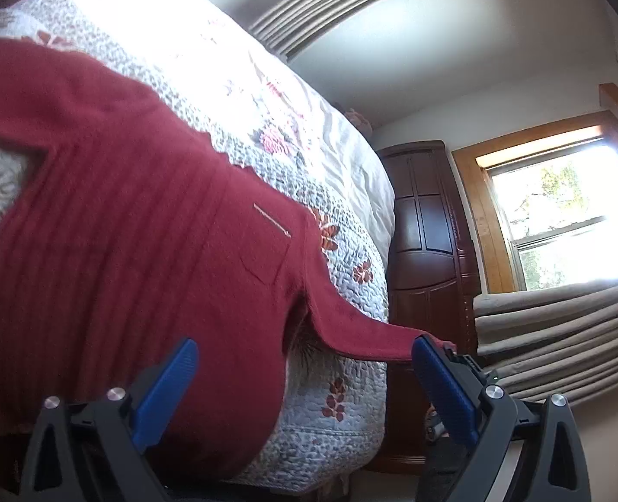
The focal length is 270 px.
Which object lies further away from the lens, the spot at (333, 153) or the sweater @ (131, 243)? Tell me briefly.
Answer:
The spot at (333, 153), I'd say.
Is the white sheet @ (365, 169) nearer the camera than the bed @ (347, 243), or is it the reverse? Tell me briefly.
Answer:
the bed
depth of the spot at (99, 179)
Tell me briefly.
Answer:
It's roughly 19.1 cm from the lens.
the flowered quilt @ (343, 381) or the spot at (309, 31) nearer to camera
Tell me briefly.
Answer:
Should be the flowered quilt @ (343, 381).
